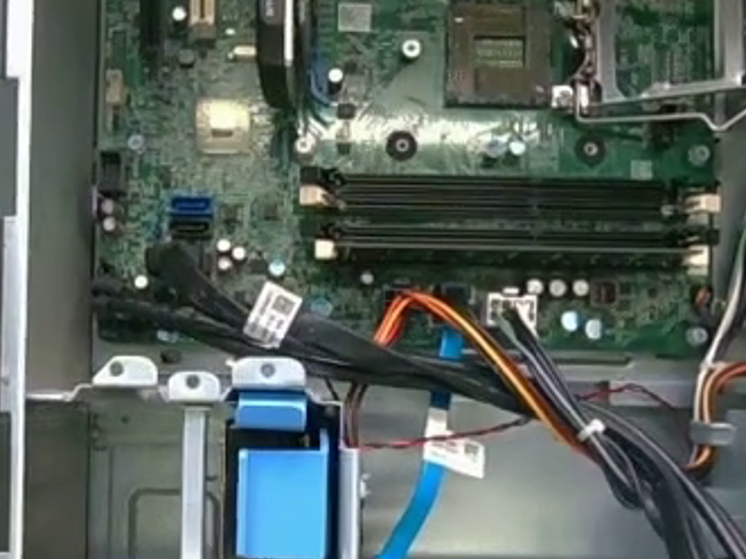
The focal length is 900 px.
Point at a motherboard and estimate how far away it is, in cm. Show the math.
Position in the image: (352, 19)
Opposite edges: (105, 76), (646, 94)
Apparent size = sqrt((646 - 105)**2 + (94 - 76)**2) = 541 px
Physical size ~ 21.4 cm
Depth = focal length * physical size / apparent size = 900 * 21.4 / 541 = 35.6 cm
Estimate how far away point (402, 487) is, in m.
0.368
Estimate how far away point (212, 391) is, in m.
0.210
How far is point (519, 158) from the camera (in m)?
0.353
